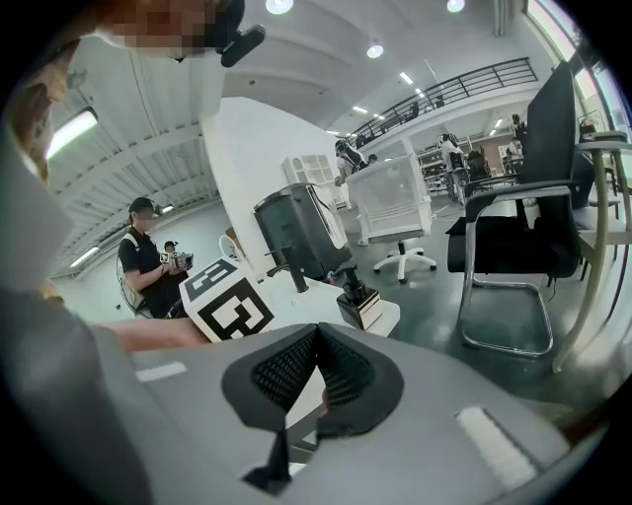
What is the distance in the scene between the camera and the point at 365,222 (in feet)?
3.541

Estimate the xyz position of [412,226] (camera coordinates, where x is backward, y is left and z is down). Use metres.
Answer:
(-0.874, -0.616, -0.154)

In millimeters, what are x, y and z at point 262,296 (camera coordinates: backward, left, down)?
(-131, 52, 43)

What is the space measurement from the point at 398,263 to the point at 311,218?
925mm

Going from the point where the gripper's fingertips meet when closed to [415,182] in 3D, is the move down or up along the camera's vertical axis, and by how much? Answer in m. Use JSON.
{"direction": "up", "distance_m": 0.464}

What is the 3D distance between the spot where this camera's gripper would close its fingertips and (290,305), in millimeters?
417

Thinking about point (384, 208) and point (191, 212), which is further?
point (191, 212)

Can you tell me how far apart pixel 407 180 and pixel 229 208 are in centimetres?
156.7

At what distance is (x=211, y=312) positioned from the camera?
9.9cm

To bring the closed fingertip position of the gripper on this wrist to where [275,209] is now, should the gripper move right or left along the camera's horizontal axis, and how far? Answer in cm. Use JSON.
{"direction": "left", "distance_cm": 39.5}

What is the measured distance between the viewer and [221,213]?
12.887 feet

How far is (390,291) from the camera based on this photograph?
39.12 inches

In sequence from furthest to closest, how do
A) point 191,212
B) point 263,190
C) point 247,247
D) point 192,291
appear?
1. point 191,212
2. point 263,190
3. point 247,247
4. point 192,291

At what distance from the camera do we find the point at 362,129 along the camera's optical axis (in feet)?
16.902

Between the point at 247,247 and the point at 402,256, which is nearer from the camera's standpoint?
the point at 402,256

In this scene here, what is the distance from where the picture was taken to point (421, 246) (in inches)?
56.09

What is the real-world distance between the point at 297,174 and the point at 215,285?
281.3 cm

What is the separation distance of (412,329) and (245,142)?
10.238 ft

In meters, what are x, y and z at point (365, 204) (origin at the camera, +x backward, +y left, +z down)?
(-1.021, -0.345, -0.327)

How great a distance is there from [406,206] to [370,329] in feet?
2.935

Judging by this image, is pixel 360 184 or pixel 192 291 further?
pixel 360 184

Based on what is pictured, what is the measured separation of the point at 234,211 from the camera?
1.404m

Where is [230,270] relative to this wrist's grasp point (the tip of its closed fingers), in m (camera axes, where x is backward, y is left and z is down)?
(-0.016, 0.072, -0.034)

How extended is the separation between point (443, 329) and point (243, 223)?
179.5 cm

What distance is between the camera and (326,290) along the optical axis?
464 mm

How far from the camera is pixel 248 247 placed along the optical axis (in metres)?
1.468

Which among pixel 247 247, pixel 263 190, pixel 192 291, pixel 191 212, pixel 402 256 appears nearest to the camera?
pixel 192 291
